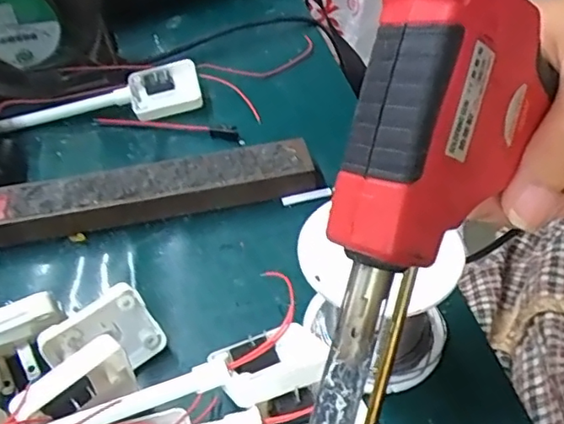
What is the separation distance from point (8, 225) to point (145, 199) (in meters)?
0.08

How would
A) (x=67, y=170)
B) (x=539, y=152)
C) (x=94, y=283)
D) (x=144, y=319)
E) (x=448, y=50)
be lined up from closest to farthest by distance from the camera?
(x=448, y=50), (x=539, y=152), (x=144, y=319), (x=94, y=283), (x=67, y=170)

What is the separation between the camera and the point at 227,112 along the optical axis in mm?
406

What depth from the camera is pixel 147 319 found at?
0.920 feet

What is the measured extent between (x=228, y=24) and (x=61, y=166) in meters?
0.17

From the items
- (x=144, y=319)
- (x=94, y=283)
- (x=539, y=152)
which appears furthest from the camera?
(x=94, y=283)

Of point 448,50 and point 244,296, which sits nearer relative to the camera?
point 448,50

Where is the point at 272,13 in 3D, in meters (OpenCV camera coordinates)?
(-0.008, -0.165, 0.493)

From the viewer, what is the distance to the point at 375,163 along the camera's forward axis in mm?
163

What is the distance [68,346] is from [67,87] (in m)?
0.23

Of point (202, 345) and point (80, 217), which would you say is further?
point (80, 217)

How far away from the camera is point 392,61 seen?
0.535 feet

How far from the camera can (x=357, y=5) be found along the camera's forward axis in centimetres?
66.8

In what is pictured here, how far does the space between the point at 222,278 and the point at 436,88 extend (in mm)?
187

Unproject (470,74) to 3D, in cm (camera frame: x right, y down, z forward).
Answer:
(5.2, -3.8, 16.2)

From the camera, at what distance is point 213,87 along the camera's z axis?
1.379ft

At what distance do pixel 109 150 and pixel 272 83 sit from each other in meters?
0.12

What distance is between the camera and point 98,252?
33.3cm

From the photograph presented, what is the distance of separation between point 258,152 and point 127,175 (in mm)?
77

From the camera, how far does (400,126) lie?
0.521 feet

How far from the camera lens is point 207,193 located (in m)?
0.34

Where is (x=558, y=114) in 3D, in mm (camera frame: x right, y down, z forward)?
(88, -31, 189)

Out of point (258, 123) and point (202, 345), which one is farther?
point (258, 123)
